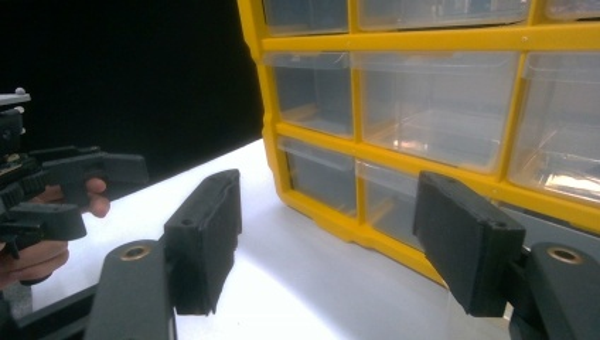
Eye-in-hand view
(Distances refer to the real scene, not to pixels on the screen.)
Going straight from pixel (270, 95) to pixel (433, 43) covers 20.0 cm.
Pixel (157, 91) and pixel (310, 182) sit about 31.0 cm from each other.
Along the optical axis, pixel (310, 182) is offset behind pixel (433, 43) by 17.9 cm.
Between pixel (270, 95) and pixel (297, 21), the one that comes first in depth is pixel (297, 21).
